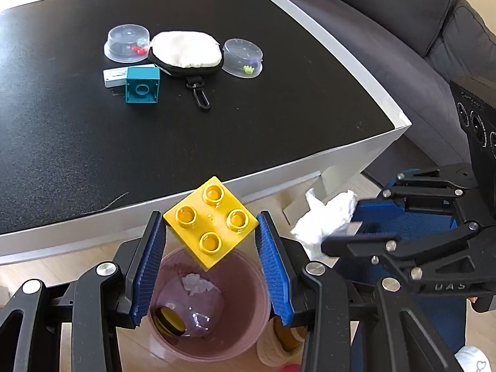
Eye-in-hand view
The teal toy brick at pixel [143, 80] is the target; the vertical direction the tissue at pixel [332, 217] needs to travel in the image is up.
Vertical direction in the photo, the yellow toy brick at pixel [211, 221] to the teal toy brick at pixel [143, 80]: up.
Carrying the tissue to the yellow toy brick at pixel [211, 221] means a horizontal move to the left in the frame.
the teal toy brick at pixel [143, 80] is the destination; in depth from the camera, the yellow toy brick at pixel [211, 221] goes farther
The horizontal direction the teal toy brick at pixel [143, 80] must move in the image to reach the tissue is right.
